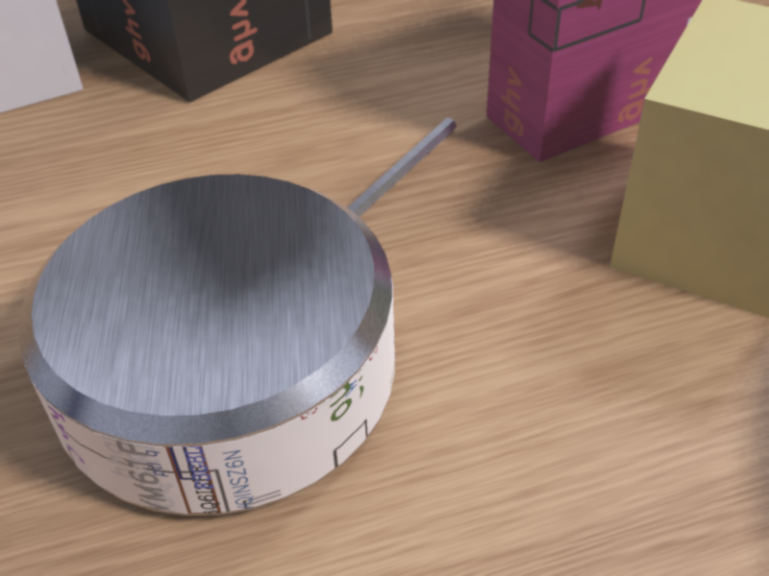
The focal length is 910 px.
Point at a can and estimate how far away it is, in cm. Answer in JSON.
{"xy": [212, 342], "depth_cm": 19.2}
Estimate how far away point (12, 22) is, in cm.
29.9
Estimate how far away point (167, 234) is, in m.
0.217
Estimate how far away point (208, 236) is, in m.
0.216
